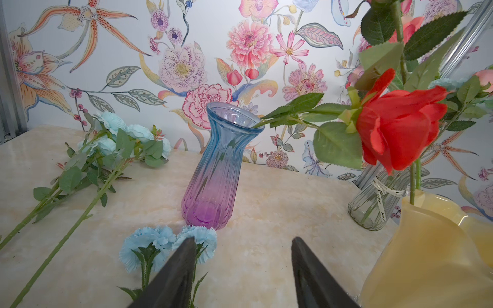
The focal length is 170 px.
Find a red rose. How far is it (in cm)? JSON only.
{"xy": [399, 117], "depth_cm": 12.7}
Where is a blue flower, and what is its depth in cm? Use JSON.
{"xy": [206, 235], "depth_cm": 27.6}
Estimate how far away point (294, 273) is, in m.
0.090
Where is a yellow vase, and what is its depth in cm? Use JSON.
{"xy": [432, 270], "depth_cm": 18.2}
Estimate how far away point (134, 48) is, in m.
0.410
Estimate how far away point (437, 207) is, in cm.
23.8
